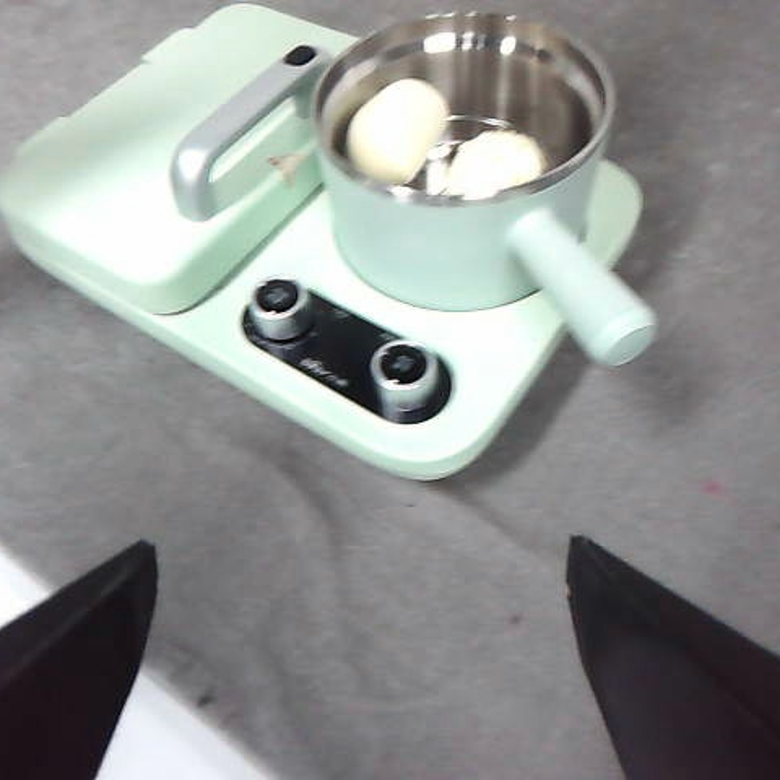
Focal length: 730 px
### Is the black control strip at (332, 353) beyond where the jaws end up after a 0.4 metres advance along their pointing direction?
No

### How far should the hand move laterally to line up with the black control strip at (332, 353)?
0.016 metres left

